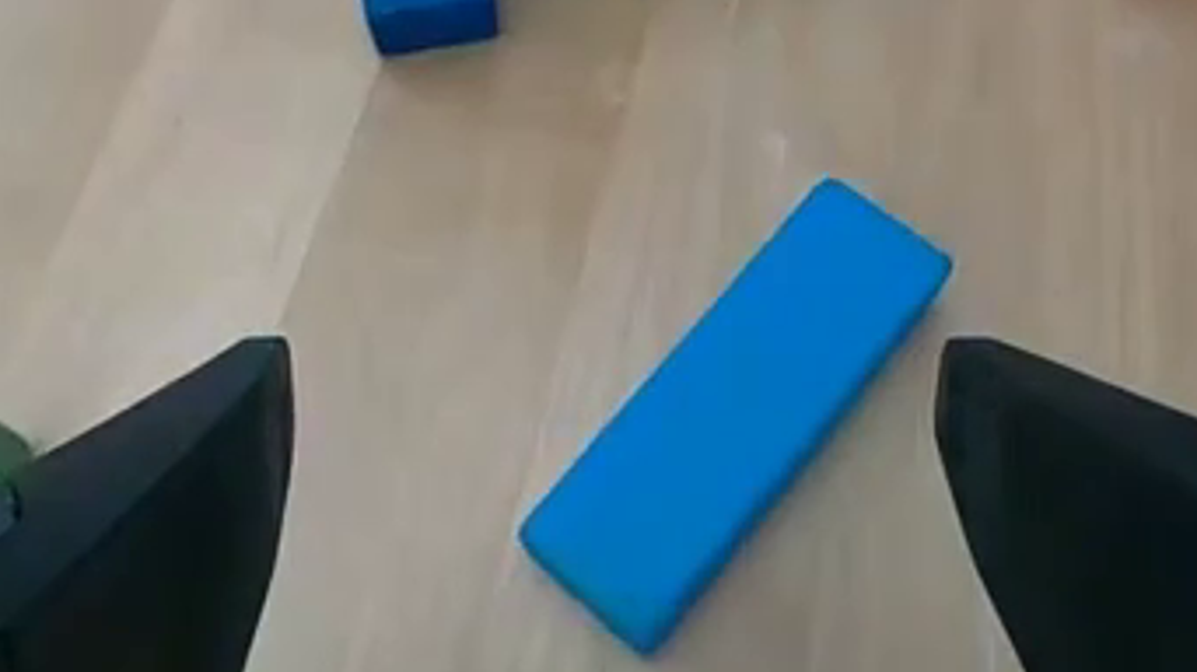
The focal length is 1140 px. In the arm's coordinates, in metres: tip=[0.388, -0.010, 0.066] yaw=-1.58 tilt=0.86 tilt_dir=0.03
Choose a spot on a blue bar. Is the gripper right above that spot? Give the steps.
Blue bar: pixel (733, 411)
Spot straight below the gripper: (593, 548)
Offset right in the picture ~ 0.021 m
Offset up in the picture ~ 0.019 m
Picture right, in the arm's axes = (cos(yaw), sin(yaw)) = (cos(-1.58), sin(-1.58)) = (-0.009, -1.000)
Picture up, in the arm's axes = (-sin(yaw), cos(yaw)) = (1.000, -0.009)
Move = offset right * picture right + offset up * picture up = 0.021 * (-0.009, -1.000) + 0.019 * (1.000, -0.009) = (0.019, -0.021) m
New position = tip + move = (0.388, -0.010) + (0.019, -0.021) = (0.407, -0.031) m
Length of the move = sqrt(0.019**2 + (-0.021)**2) = 0.028 m
Lined up (within 0.02 m)? 0.028 >= 0.02, so no
